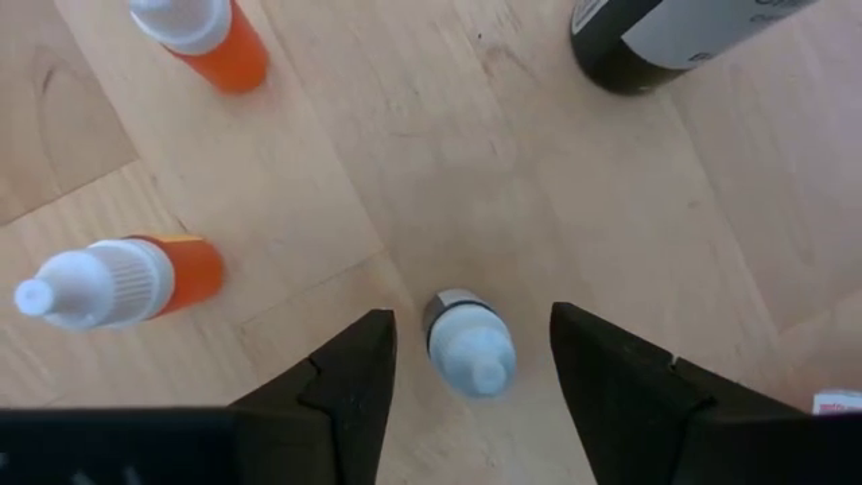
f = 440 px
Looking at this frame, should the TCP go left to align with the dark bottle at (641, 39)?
No.
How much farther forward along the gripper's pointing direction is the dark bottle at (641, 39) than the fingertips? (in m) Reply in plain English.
The approach-axis offset between the TCP and the dark bottle at (641, 39) is 0.009 meters.
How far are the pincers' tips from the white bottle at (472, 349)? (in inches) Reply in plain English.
From the fingertips, the distance to the white bottle at (472, 349) comes to 1.2 inches.
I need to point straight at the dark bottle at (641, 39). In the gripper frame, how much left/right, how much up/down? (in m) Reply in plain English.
The alignment correction needed for the dark bottle at (641, 39) in the gripper's own frame is 0.035 meters right and 0.064 meters up.
